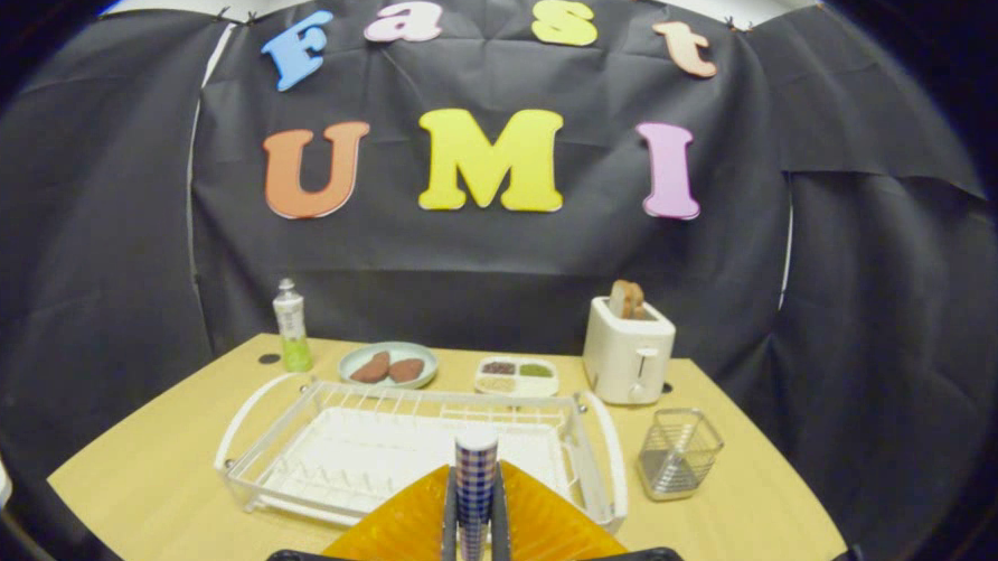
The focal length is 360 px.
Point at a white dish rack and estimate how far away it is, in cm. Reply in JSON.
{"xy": [411, 449], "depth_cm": 44.9}
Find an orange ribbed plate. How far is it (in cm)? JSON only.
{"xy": [551, 527], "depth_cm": 8.5}
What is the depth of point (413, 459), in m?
0.428
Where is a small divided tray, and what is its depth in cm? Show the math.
Position in the image: (516, 375)
Edge pixels: (475, 375), (556, 379)
Span in the image = sqrt((556 - 475)^2 + (379 - 375)^2) = 81 px
Physical span: about 15.7 cm
Distance = focal length * physical span / span in the image = 360 * 15.7 / 81 = 69.8 cm
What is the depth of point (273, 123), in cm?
74.2
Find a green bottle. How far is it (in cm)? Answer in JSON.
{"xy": [292, 326], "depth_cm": 63.2}
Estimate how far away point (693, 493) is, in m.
0.340
